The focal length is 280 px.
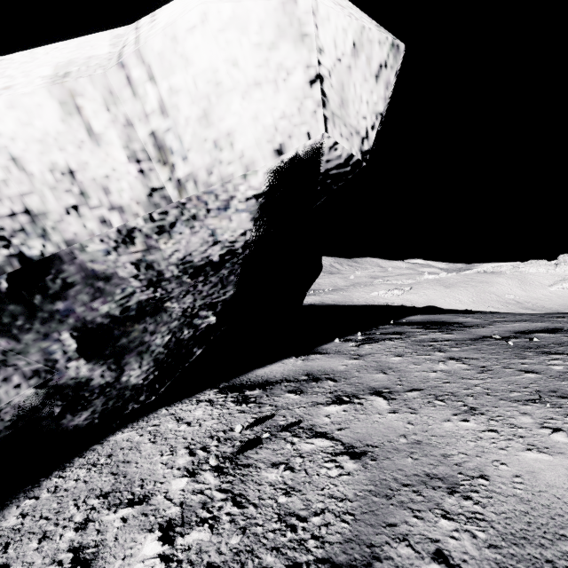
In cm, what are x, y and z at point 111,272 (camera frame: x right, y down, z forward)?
(-83, -6, 136)

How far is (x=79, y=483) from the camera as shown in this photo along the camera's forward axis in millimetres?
1388

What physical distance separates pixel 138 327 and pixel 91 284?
1.25 ft

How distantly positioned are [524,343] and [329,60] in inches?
104

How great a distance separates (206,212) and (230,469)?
1168mm

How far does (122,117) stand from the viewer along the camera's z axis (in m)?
1.10

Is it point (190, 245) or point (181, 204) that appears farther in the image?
point (190, 245)

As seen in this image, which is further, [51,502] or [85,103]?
[51,502]

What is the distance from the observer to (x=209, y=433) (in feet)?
5.41

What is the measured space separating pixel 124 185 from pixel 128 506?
1311 mm

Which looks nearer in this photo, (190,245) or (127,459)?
(190,245)

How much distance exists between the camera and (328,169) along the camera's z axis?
132cm

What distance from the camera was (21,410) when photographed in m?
1.48

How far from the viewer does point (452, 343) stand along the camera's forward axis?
9.01ft

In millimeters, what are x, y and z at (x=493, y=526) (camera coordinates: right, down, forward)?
(594, 690, 808)

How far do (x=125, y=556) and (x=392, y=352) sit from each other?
92.4 inches

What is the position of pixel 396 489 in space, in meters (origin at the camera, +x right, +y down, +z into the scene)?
(0.40, 0.72, 1.00)

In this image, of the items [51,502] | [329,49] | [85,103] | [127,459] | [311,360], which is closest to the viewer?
[85,103]

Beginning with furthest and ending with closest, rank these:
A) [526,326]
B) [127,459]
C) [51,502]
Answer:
[526,326]
[127,459]
[51,502]

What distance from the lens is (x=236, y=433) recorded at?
5.22 feet

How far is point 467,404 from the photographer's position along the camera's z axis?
147 cm

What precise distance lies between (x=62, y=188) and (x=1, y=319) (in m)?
0.64

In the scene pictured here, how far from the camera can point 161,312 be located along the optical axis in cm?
167
